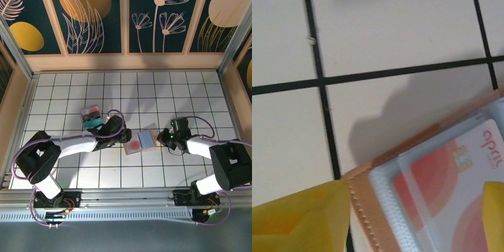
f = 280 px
Estimate how much forward motion is left before the fingertips draw level with the credit card at x=468, y=190. I need it in centimeters. Tell me briefly.
Answer:
Approximately 3.6 centimeters.
Horizontal alignment with the credit card at x=468, y=190 requires moving which way, left or right? Tell me briefly.
Answer:
Hmm, right.
